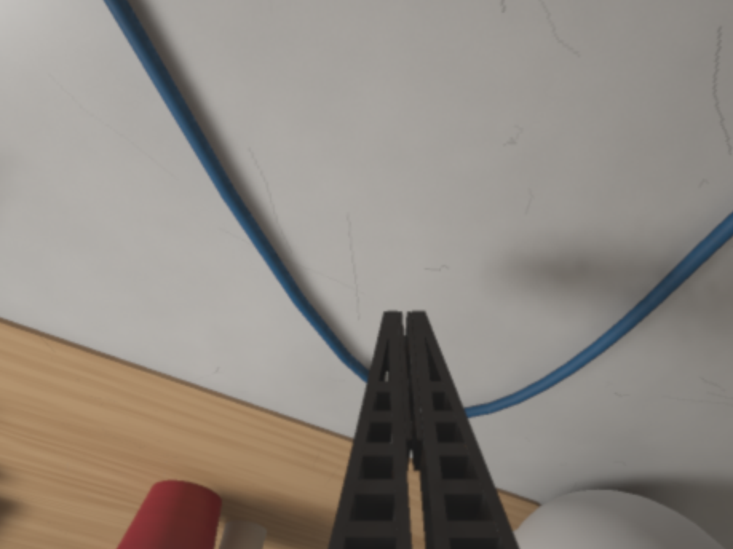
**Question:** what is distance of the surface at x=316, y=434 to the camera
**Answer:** About 0.250 metres

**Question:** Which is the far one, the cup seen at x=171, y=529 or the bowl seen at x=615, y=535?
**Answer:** The cup

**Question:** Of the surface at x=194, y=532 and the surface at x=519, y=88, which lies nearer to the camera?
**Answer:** The surface at x=519, y=88

